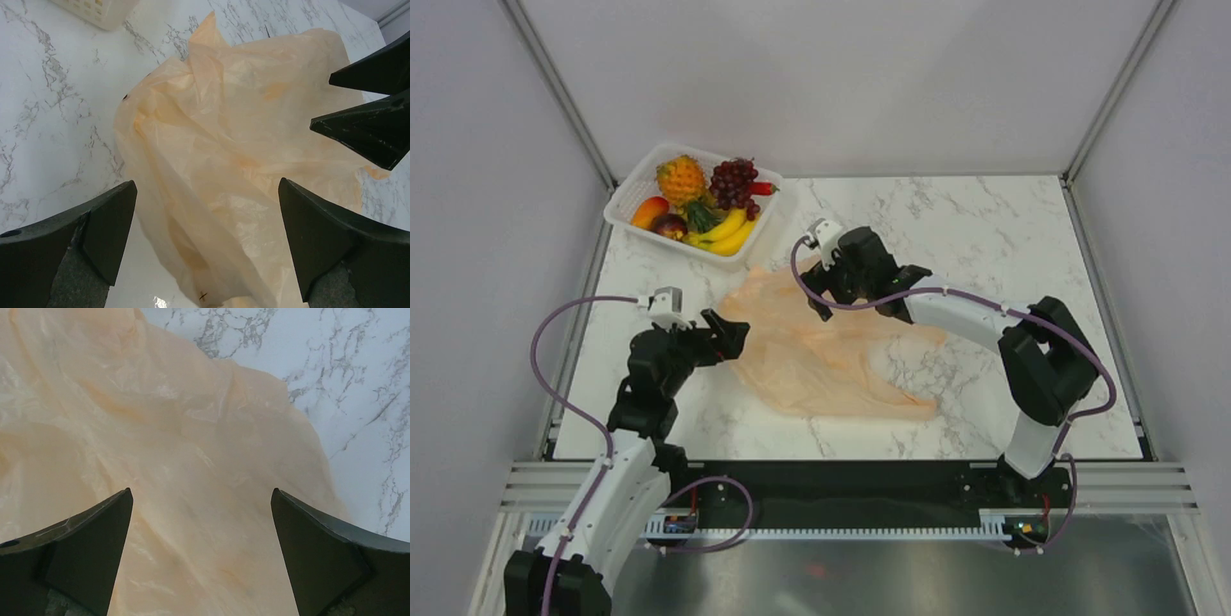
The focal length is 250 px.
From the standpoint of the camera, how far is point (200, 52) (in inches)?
7.98

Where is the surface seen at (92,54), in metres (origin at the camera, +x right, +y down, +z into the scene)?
(-0.125, -0.108, 0.267)

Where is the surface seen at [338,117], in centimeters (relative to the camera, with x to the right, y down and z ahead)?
(11.8, -3.5, 22.8)

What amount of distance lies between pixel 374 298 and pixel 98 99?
26.5 centimetres

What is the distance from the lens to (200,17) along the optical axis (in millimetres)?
371

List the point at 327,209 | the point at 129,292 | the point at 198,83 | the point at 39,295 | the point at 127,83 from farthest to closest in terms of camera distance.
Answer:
the point at 127,83
the point at 129,292
the point at 198,83
the point at 327,209
the point at 39,295

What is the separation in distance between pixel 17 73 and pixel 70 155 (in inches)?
3.47

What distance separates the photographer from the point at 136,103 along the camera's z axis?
0.18m

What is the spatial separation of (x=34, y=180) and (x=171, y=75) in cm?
14.5

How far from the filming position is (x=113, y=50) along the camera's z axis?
0.28 m

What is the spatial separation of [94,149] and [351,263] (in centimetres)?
22.8

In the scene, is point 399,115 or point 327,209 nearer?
point 327,209

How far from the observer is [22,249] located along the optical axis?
62 millimetres

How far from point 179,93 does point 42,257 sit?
0.14 meters

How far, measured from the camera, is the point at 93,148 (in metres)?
0.24

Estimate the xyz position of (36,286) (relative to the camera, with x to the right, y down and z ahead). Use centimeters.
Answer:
(-4.7, 3.6, 6.7)

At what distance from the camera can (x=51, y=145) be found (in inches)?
8.73

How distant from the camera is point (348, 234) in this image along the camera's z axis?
2.96 inches

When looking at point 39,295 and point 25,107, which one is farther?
point 25,107

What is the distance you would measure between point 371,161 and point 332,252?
7.24 inches

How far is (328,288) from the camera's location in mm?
88

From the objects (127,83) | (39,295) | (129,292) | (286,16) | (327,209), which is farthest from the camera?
(286,16)

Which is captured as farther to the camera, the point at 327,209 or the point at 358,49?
the point at 358,49
